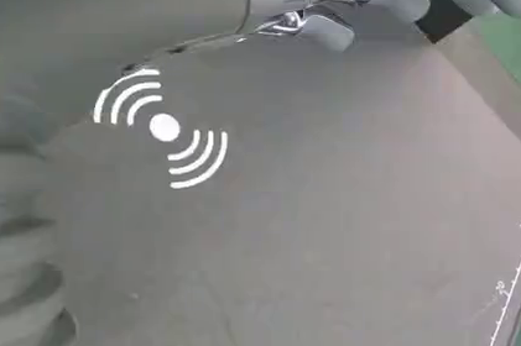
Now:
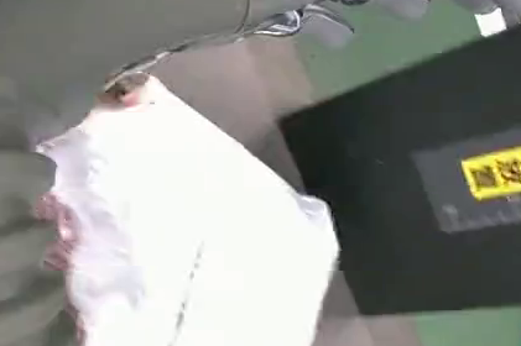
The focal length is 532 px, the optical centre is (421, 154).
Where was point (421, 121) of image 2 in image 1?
out of view
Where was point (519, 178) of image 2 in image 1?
out of view
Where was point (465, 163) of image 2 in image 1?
out of view
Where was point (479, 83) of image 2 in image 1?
out of view
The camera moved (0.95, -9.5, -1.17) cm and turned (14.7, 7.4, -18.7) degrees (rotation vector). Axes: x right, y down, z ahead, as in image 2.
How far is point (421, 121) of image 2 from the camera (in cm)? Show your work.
Match in image 1: out of view, so can't triangulate
Depth ≈ 28.0 cm
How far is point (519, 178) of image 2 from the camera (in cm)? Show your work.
Match in image 1: out of view, so can't triangulate
Depth ≈ 26.2 cm
